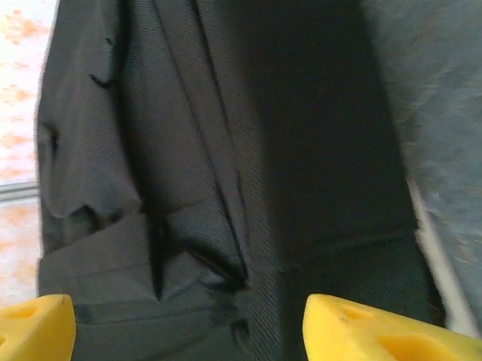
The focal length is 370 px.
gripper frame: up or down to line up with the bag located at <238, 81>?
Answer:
up
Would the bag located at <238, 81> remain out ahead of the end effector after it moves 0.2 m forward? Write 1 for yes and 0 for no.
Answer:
0
